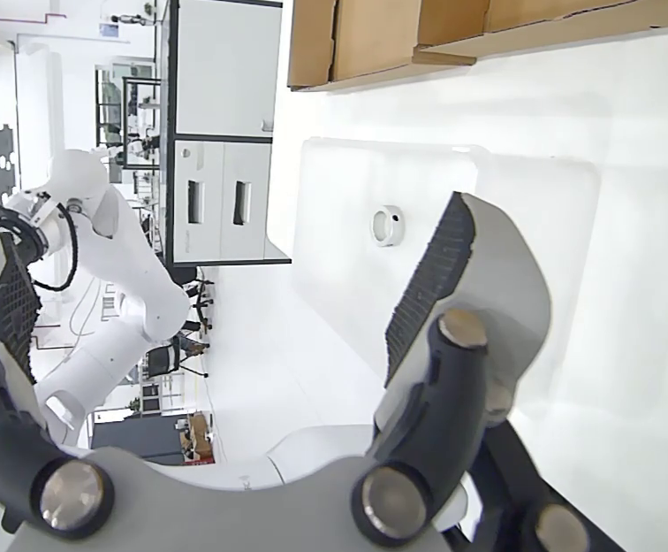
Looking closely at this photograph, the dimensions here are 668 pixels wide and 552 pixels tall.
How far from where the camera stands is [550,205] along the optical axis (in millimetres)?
349

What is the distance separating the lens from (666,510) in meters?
0.300

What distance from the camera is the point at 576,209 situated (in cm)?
33.1

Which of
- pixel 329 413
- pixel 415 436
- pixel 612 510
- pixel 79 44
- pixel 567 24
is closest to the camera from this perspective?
pixel 415 436

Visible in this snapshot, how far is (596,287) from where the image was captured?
0.326 m

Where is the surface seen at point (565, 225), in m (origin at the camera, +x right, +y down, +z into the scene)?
(0.164, -0.037, 0.341)

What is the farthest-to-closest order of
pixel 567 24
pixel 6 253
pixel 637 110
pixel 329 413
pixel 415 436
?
1. pixel 329 413
2. pixel 637 110
3. pixel 567 24
4. pixel 6 253
5. pixel 415 436

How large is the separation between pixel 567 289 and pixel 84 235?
1.651ft

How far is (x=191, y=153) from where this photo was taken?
3.412ft

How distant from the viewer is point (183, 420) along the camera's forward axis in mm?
4920

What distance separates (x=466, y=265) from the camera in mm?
89

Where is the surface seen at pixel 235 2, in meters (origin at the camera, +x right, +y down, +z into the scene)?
(-0.250, -0.694, 0.968)

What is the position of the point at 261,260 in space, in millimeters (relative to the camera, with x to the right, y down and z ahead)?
(-231, -38, 1245)

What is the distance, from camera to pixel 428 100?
1.485 feet

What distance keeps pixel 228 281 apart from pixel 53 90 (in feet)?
12.452

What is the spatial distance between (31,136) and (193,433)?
4.441 m

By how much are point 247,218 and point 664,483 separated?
1033 mm

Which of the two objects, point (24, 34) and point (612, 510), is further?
point (24, 34)

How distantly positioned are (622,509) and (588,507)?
0.093 feet

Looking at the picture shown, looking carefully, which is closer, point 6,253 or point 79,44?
point 6,253

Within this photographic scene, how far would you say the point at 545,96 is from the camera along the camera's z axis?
13.34 inches

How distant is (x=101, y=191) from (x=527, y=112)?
0.453 meters

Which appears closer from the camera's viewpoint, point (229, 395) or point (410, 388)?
point (410, 388)
